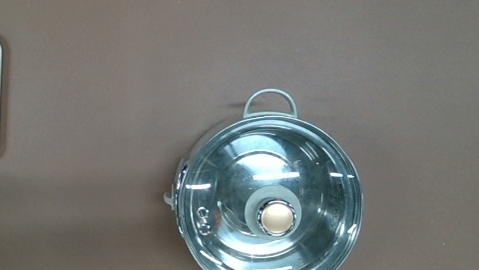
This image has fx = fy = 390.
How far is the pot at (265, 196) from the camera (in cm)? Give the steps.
Physical size ≈ 24.4 cm
Edge pixels: (204, 269), (333, 140)
Apparent size = √((333 - 204)² + (269 - 140)²) = 182 px
Depth = focal length · physical size / apparent size = 390 · 24.4 / 182 = 52.3 cm
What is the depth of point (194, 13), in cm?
63.1
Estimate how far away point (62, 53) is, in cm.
63.8
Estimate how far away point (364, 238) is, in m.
0.64
